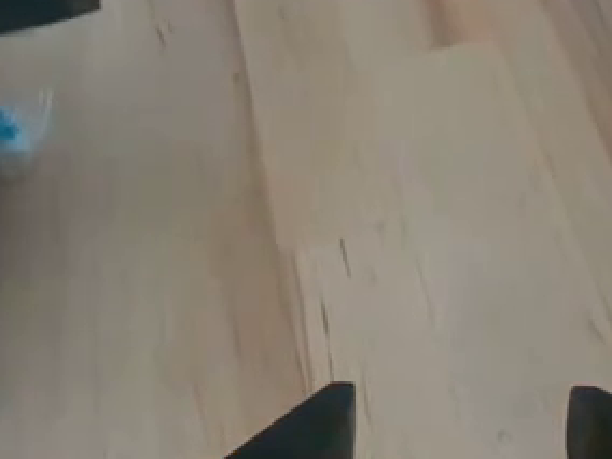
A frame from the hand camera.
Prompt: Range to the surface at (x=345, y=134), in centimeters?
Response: 25.0

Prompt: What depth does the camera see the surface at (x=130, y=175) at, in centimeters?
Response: 26.4

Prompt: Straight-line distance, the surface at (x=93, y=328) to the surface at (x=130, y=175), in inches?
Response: 2.3

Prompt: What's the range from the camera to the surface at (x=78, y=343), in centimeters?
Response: 23.5

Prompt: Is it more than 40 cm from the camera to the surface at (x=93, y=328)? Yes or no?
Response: no

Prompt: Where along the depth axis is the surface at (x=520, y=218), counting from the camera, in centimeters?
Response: 21.7

